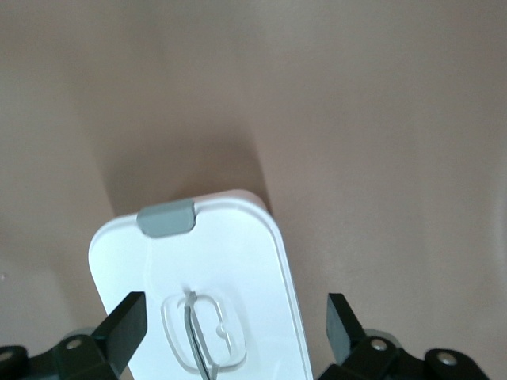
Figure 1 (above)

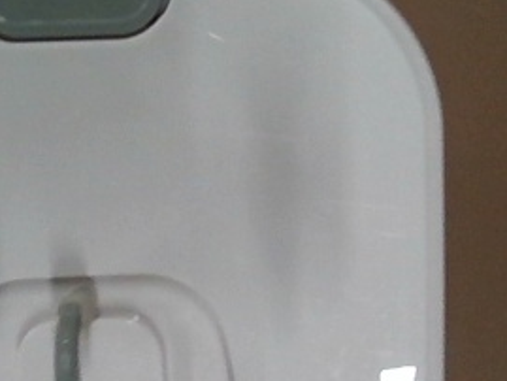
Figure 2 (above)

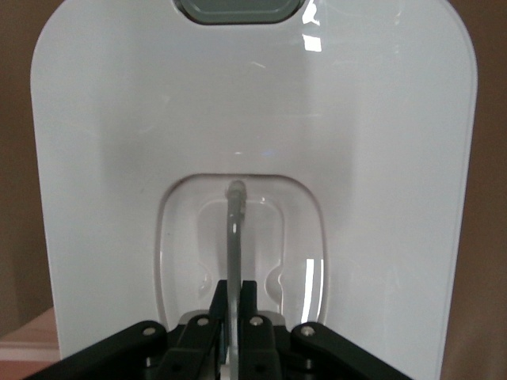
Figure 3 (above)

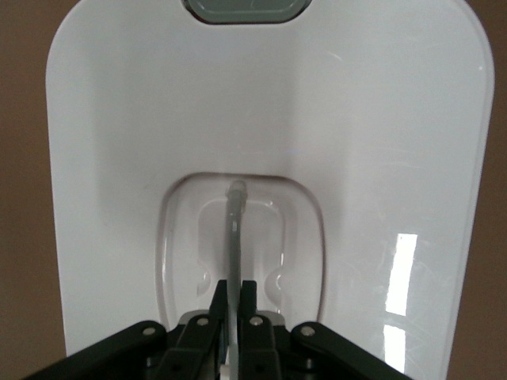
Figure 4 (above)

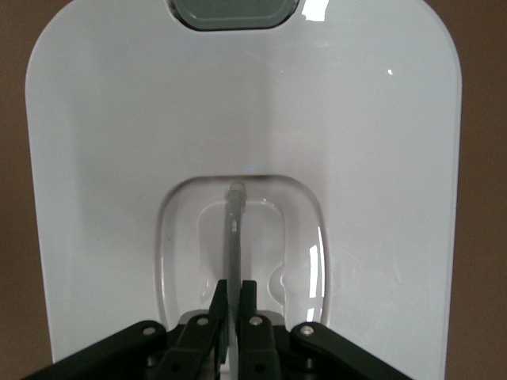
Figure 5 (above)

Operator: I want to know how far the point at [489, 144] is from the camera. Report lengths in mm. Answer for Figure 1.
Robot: 436 mm
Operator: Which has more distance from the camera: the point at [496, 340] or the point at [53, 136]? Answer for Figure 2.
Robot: The point at [496, 340]
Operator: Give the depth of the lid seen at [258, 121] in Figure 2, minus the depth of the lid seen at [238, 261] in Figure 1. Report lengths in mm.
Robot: -113 mm
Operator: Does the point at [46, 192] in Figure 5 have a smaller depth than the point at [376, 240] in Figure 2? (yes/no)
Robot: Yes
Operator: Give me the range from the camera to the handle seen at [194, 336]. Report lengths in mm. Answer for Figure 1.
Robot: 373 mm
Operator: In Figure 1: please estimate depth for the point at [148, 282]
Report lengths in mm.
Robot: 366 mm
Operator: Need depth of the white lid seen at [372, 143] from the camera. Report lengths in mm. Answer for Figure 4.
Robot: 157 mm
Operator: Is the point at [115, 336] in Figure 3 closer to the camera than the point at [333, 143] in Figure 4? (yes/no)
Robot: Yes
